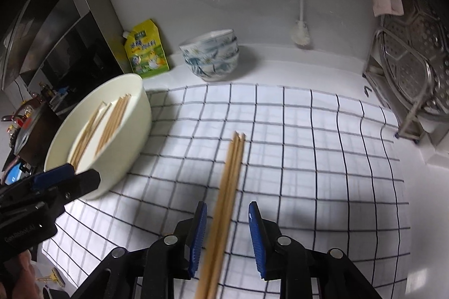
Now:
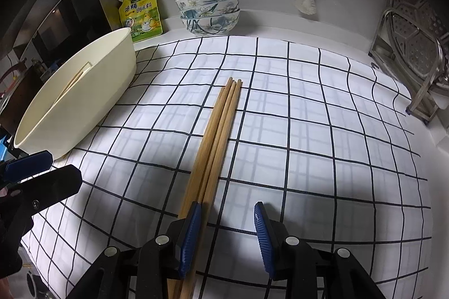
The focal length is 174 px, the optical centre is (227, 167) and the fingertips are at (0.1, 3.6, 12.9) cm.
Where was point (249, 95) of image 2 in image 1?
[250, 149]
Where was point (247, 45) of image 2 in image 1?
[248, 94]
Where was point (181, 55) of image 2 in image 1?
[191, 103]
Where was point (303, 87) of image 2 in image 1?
[296, 134]
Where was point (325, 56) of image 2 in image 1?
[317, 99]
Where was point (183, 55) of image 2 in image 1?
[192, 104]
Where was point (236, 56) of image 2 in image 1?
[238, 105]
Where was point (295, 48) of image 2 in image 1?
[289, 95]
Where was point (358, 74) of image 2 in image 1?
[347, 112]
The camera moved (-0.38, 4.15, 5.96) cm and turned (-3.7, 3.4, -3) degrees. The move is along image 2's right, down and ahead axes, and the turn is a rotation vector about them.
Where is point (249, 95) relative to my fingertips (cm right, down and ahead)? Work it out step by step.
Same point in image 1: (250, 149)
Lens distortion: too large to triangulate
Estimated depth ≈ 18.7 cm
Right of the camera ≈ 2.5 cm
Down from the camera ≈ -8.4 cm
Offset = (right, down, depth) - fingertips = (2.5, -8.4, 18.7) - (0.1, 3.6, 12.9) = (2.4, -12.0, 5.8) cm
Between the fingers? no
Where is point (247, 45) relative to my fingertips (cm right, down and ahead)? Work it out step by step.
Same point in image 1: (248, 94)
Lens distortion: too large to triangulate
Estimated depth ≈ 21.6 cm
Right of the camera ≈ 3.1 cm
Down from the camera ≈ -18.5 cm
Offset = (right, down, depth) - fingertips = (3.1, -18.5, 21.6) - (0.1, 3.6, 12.9) = (3.0, -22.1, 8.7) cm
Between the fingers? no
